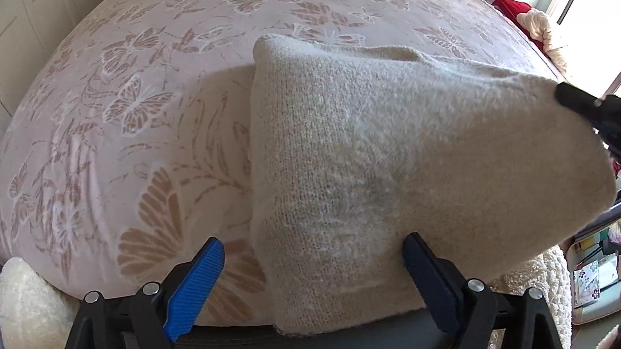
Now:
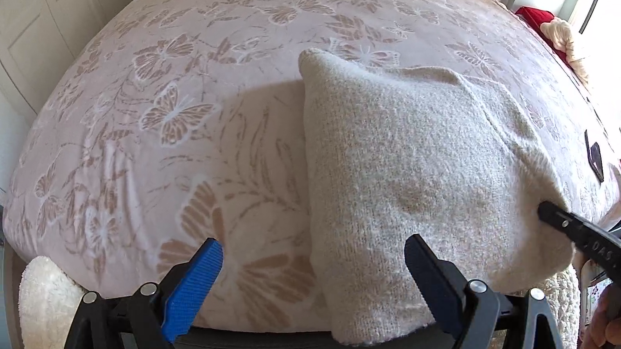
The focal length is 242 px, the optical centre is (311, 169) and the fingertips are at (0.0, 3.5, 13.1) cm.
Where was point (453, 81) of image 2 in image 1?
[412, 57]
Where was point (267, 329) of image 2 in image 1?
[231, 322]
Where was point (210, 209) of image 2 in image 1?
[167, 195]
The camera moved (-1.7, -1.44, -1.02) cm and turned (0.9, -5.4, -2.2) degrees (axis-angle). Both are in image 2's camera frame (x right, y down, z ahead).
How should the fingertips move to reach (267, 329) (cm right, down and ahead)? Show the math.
In image 1: (231, 322)
Lens distortion: too large to triangulate
Depth ~ 17.2 cm
Right of the camera ~ -3.8 cm
Down from the camera ~ 13.7 cm
Offset = (right, down, depth) - fingertips = (-3.8, 13.7, 17.2) - (0.0, 3.5, 13.1) = (-3.8, 10.2, 4.1) cm
Between the fingers? no
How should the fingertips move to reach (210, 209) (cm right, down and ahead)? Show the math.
In image 1: (167, 195)
Lens distortion: too large to triangulate
Depth ~ 19.9 cm
Right of the camera ~ -8.9 cm
Down from the camera ~ 3.5 cm
Offset = (right, down, depth) - fingertips = (-8.9, 3.5, 19.9) - (0.0, 3.5, 13.1) = (-8.9, 0.0, 6.8) cm
Between the fingers? no
